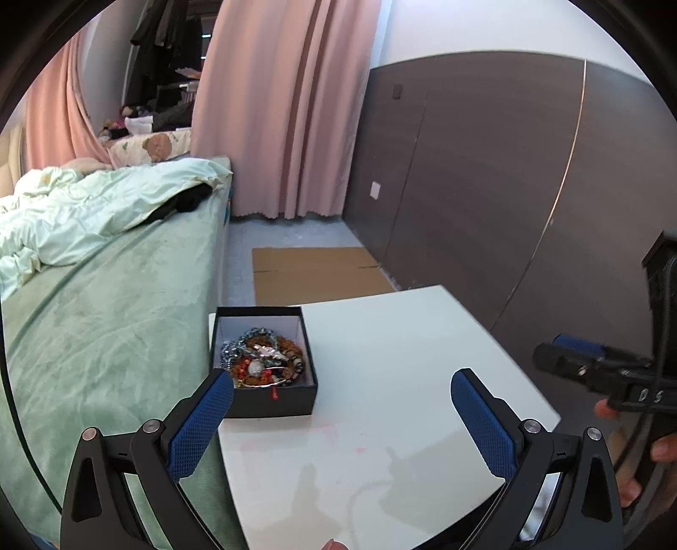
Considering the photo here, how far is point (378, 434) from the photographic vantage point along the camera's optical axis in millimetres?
252

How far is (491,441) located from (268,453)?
0.716 ft

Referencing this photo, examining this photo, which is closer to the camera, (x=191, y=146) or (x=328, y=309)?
(x=328, y=309)

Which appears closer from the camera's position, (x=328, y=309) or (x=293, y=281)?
(x=328, y=309)

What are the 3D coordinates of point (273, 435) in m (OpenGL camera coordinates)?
(-0.069, -0.143, -0.231)

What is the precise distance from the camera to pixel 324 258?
1410mm

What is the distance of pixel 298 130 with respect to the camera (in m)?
1.30

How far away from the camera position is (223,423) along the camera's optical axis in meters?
0.23

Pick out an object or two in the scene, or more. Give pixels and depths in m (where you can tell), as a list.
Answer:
- green bed [97,317]
- black open box [270,404]: 0.227 m
- white table [402,360]: 0.345 m
- rumpled pale duvet [84,212]
- dark panelled wall [508,191]: 0.640 m

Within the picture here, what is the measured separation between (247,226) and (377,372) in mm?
1515

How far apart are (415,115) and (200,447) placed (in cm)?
133.8

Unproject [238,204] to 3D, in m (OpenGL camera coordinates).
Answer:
(-0.658, 0.575, -1.521)

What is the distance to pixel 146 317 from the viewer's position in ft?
1.01

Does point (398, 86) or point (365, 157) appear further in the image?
point (365, 157)

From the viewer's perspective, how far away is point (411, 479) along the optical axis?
210 millimetres

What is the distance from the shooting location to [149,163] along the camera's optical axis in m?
1.18

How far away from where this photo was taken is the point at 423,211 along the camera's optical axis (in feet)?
3.44

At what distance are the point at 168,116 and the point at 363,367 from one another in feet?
6.28
